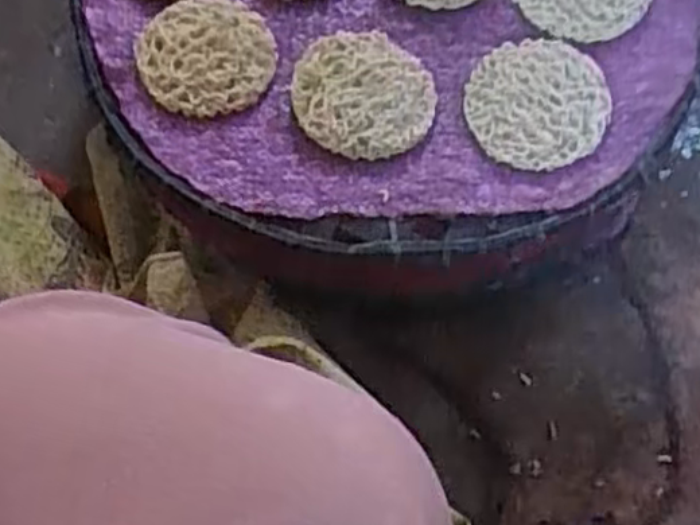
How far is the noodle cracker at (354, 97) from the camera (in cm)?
52.8
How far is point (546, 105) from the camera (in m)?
0.515
